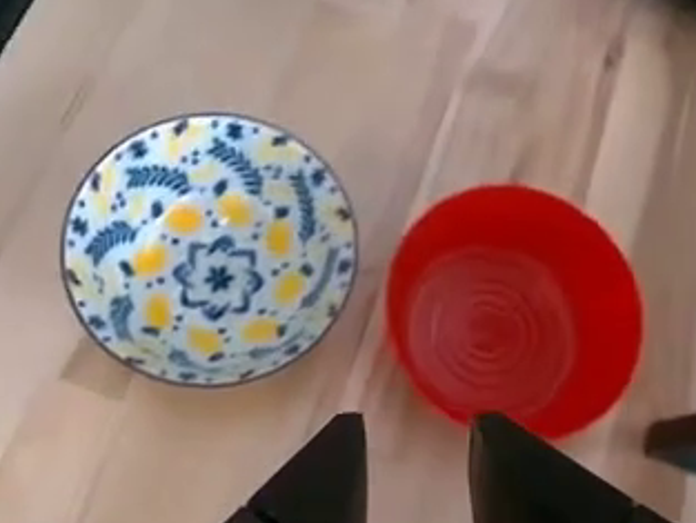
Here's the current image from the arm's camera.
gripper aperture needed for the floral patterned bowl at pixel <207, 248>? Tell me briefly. Close to 120 mm.
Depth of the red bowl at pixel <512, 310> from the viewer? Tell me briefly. It's about 364 mm away.
